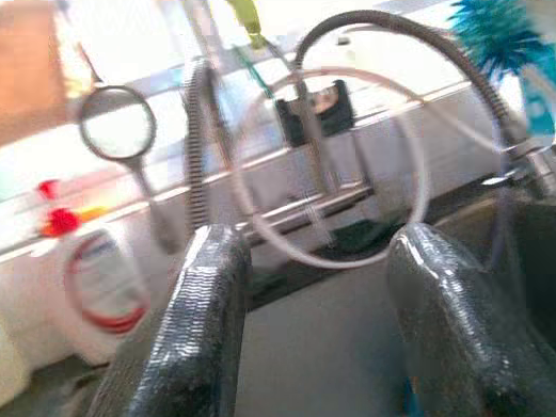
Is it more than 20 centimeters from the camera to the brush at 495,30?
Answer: Yes
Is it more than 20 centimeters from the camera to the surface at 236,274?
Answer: No
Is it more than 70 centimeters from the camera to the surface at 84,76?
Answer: No
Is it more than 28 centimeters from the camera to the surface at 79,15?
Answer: Yes
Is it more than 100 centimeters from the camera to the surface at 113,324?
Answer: No
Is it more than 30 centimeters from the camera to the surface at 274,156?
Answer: Yes
